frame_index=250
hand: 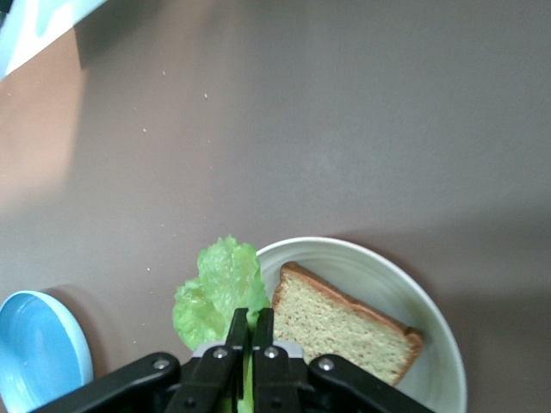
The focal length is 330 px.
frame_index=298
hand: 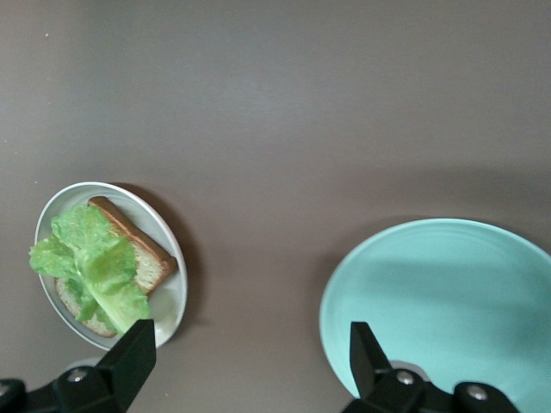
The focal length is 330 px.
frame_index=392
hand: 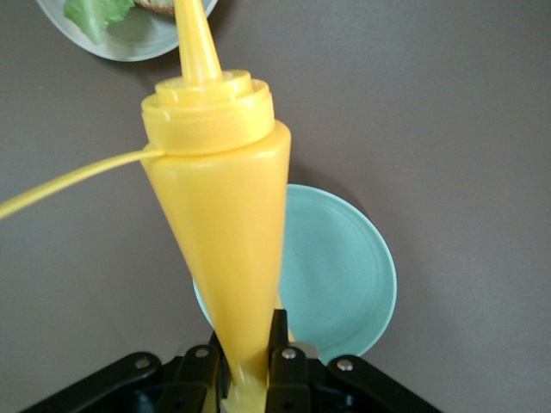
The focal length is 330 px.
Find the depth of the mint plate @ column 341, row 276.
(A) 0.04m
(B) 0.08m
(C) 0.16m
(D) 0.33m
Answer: (D)
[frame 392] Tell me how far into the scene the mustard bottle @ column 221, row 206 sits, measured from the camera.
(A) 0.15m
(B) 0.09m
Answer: (B)
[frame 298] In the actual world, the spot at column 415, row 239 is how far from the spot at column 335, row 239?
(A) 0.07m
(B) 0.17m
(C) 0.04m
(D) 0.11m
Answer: (A)
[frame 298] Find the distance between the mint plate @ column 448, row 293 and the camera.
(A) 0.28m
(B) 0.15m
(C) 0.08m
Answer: (A)
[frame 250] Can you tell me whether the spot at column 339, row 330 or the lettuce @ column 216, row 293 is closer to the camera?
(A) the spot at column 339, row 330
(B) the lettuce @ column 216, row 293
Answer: (B)
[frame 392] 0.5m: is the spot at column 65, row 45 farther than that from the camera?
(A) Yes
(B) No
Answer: (B)
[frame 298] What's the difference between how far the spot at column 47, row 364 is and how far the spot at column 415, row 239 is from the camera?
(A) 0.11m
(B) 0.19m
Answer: (B)
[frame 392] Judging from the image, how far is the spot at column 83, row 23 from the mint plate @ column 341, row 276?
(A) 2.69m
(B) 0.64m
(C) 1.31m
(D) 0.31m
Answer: (D)
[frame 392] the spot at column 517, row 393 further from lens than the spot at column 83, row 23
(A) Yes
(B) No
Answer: (A)
